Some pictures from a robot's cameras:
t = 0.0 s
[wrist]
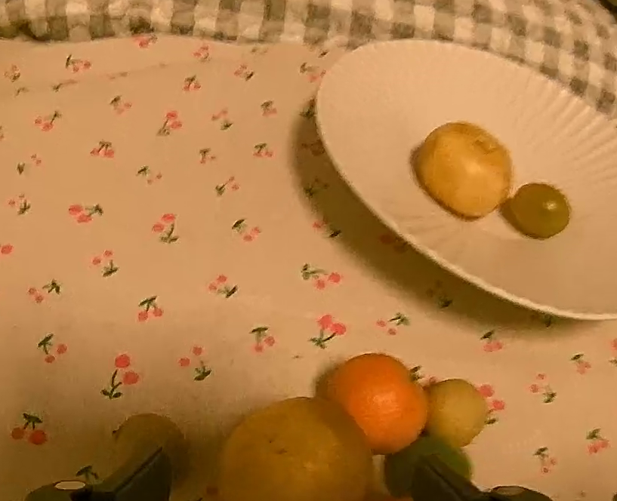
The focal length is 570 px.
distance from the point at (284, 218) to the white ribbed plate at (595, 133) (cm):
20.8
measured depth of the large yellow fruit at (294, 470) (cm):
14.7
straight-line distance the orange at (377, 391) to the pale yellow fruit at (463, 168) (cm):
12.4
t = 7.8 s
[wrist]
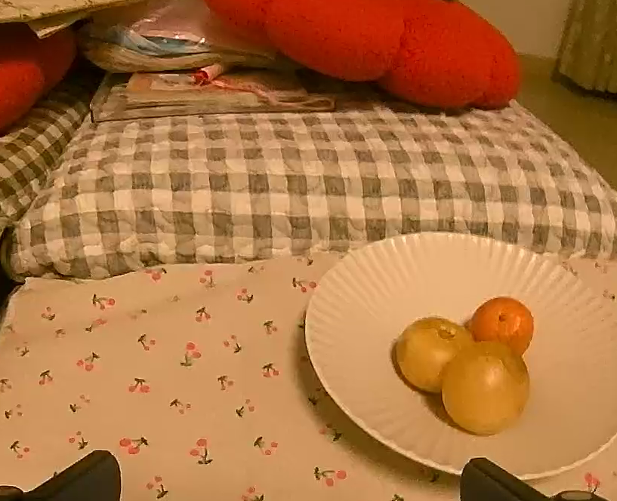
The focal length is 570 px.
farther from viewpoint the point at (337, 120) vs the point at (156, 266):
point at (337, 120)
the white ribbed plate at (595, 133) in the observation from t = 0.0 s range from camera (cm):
31.8
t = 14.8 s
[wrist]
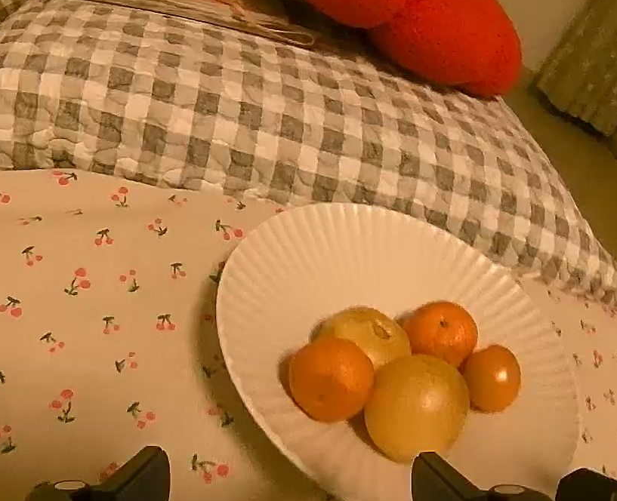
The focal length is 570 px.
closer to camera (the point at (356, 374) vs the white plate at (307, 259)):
point at (356, 374)
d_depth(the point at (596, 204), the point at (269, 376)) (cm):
141.5
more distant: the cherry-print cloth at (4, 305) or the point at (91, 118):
point at (91, 118)
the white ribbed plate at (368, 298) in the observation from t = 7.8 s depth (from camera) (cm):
36.5
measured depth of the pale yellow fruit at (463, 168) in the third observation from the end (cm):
25.7
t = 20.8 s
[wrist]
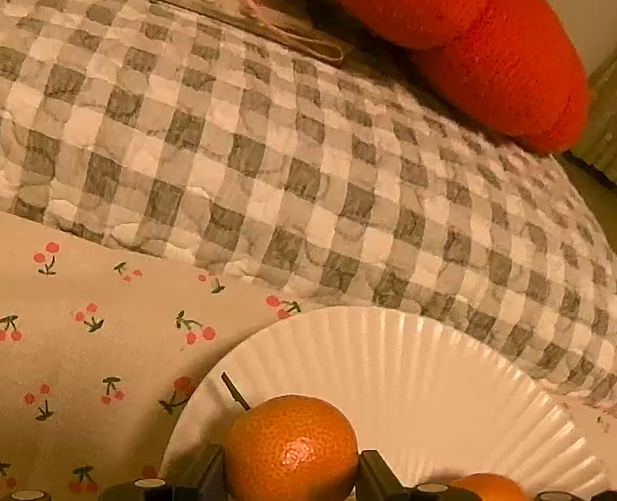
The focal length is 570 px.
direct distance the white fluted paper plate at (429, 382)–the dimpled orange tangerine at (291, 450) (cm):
12.0
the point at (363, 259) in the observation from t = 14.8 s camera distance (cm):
33.6
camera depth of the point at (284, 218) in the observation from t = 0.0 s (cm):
26.5
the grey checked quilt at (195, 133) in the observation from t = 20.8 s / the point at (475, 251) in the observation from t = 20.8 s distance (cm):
15.5
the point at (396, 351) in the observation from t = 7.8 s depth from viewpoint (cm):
32.3
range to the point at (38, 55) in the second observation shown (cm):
51.7
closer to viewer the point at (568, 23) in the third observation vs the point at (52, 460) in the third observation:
point at (52, 460) in the third observation
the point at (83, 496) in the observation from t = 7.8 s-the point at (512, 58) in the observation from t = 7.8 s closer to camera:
point at (83, 496) in the observation from t = 7.8 s
